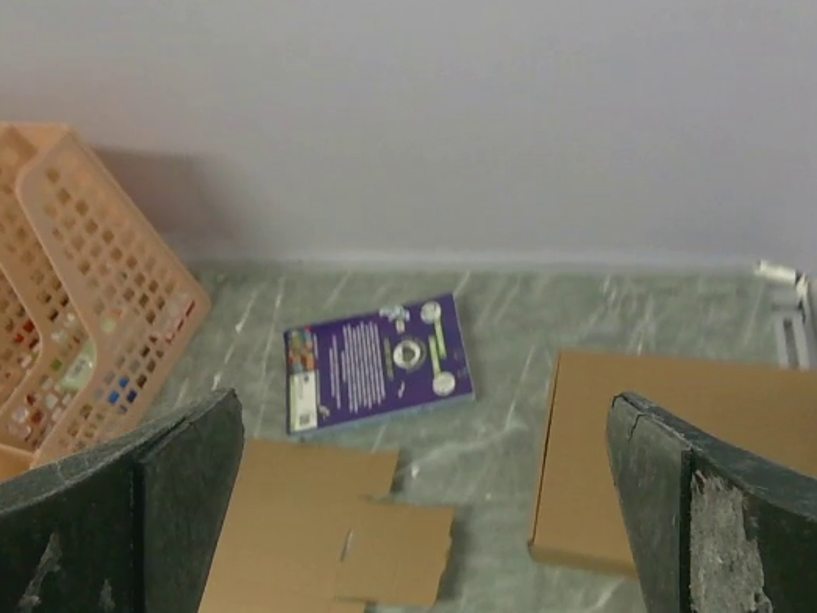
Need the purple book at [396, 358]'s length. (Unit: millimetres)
192mm.
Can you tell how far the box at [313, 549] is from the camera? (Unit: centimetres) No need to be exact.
57cm, roughly.
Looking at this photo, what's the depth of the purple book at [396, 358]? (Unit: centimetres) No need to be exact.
Estimated at 65cm.
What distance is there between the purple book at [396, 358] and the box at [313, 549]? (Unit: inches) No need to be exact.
I get 8in.
